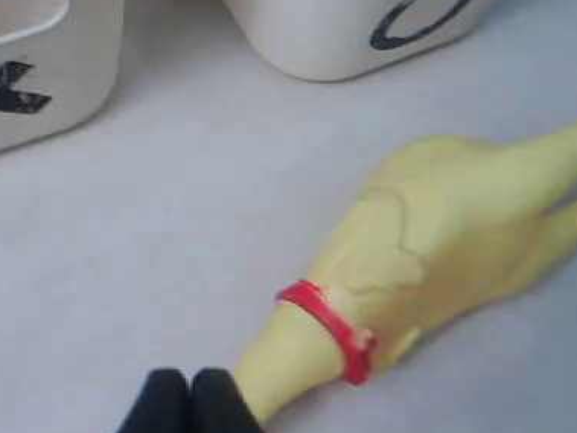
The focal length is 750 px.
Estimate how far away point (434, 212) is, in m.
0.303
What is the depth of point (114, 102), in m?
0.419
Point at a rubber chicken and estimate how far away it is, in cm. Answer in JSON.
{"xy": [457, 224], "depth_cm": 30.2}
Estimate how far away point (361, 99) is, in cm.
43.4
